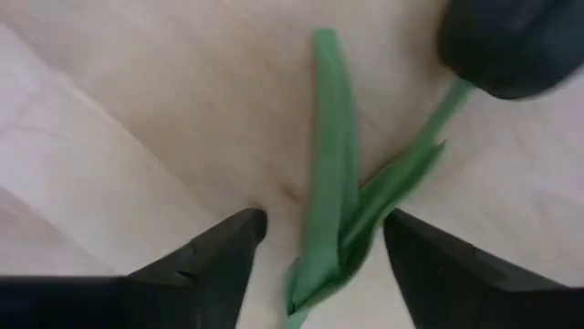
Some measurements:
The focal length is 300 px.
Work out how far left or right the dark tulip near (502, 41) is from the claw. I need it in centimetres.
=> 4.0 centimetres right
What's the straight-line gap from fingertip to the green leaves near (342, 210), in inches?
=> ~0.7 inches
